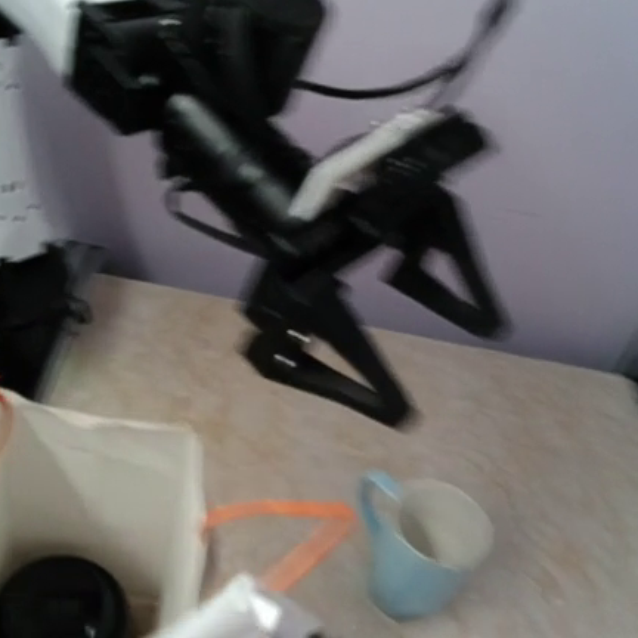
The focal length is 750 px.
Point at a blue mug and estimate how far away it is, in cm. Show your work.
Pixel: (439, 535)
Endpoints: (372, 547), (492, 533)
Apparent size = sqrt((492 - 372)^2 + (547 - 533)^2) = 121 px
True size: about 9.9 cm
Depth = focal length * true size / apparent size = 750 * 9.9 / 121 = 61.4 cm
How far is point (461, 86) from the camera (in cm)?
78.8
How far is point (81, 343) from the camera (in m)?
0.81
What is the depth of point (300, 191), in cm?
36.5
